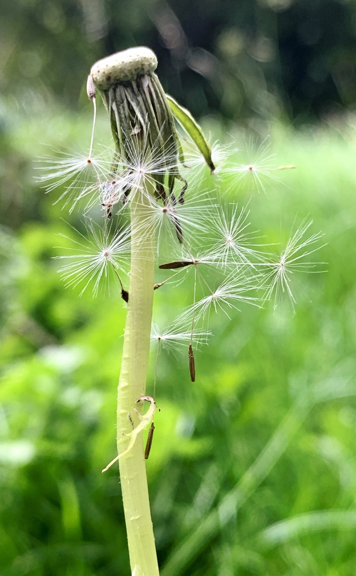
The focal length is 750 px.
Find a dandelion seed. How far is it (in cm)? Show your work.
Pixel: (291, 264)
Edges: (268, 299), (312, 220)
Span in pixels = √((312 - 268)² + (299 - 220)²) = 90 px
True span ≈ 1.1 cm
Depth = focal length · true span / span in pixels = 750 · 1.1 / 90 = 9.2 cm
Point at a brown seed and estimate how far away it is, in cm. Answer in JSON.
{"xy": [191, 363], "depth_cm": 7.6}
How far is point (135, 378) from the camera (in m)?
0.07
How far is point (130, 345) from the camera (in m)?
0.07
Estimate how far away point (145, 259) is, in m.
0.07
